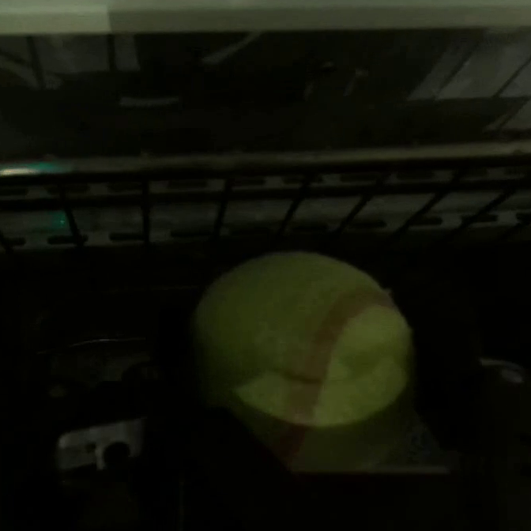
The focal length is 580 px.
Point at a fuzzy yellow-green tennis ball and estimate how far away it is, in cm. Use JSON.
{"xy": [299, 323], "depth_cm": 14.6}
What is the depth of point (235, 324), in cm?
15.0
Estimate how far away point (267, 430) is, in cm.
14.0
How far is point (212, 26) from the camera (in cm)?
13.6
